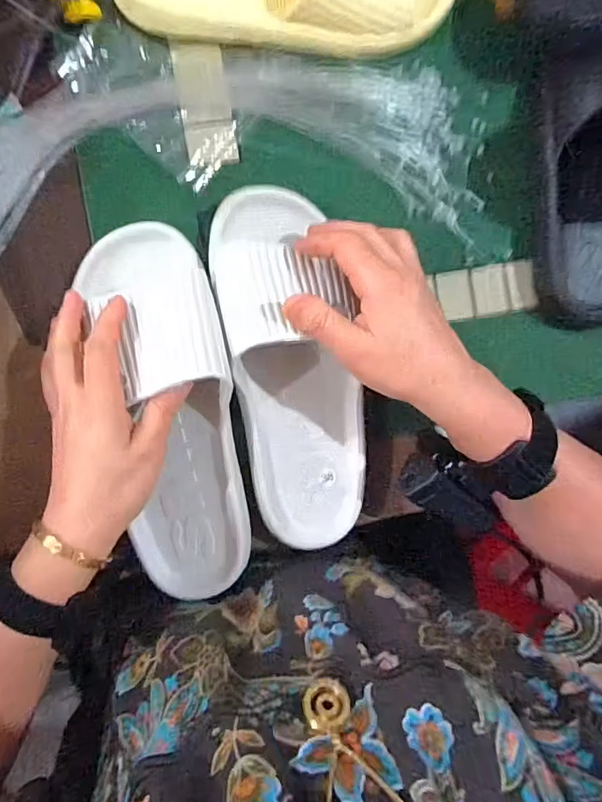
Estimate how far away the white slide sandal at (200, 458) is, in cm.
33.7
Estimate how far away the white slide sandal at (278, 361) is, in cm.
34.6
